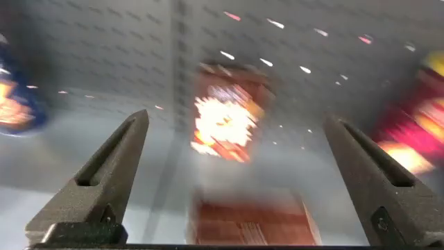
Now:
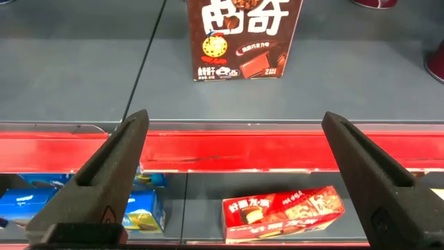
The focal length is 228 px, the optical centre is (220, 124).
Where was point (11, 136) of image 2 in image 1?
out of view
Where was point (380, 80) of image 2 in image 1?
out of view
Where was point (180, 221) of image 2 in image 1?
out of view
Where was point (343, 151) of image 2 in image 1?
on the gripper
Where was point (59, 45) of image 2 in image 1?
hidden
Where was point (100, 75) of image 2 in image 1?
out of view
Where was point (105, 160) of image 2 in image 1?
on the gripper
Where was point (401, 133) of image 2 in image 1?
out of view
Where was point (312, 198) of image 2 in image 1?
out of view
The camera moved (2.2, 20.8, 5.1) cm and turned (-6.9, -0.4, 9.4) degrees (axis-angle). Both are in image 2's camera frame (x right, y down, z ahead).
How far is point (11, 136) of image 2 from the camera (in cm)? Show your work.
In image 1: out of view, so can't triangulate
Estimated depth ≈ 20.6 cm
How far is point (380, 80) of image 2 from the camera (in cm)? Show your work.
In image 1: out of view, so can't triangulate
Estimated depth ≈ 23.2 cm
